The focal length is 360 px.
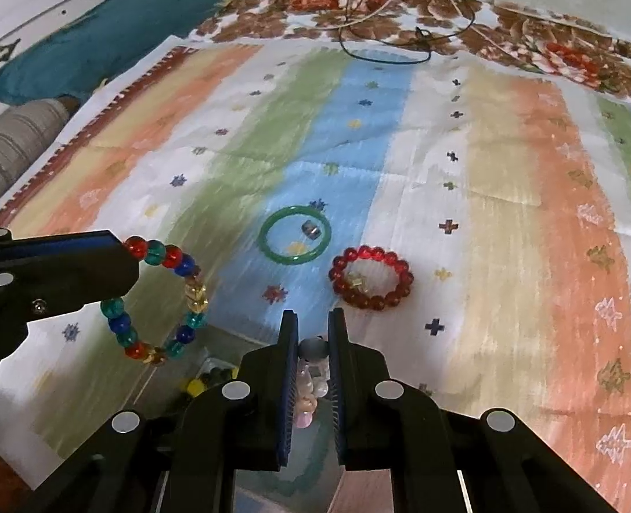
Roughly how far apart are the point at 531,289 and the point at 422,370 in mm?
137

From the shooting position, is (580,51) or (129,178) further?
(580,51)

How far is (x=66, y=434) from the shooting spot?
0.23 meters

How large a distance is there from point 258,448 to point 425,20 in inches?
36.32

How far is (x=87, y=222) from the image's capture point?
0.40 meters

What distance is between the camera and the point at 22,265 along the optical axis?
0.07 metres

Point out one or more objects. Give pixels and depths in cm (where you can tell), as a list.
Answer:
- clear box (302, 484)
- teal pillow (98, 38): 63.1 cm

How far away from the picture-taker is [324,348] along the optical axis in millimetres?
115

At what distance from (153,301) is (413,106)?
443 mm

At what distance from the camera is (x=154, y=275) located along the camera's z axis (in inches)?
13.23

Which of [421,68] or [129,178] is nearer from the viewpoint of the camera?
[129,178]

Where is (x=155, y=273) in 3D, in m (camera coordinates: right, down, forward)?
(-0.161, 0.018, 0.337)

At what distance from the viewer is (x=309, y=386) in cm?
12.7

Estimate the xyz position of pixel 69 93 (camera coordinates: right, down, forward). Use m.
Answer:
(-0.534, -0.344, 0.579)

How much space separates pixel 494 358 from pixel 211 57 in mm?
790

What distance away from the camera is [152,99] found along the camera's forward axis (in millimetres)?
600

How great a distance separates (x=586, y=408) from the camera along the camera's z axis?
0.22m

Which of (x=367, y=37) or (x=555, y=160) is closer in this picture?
(x=555, y=160)
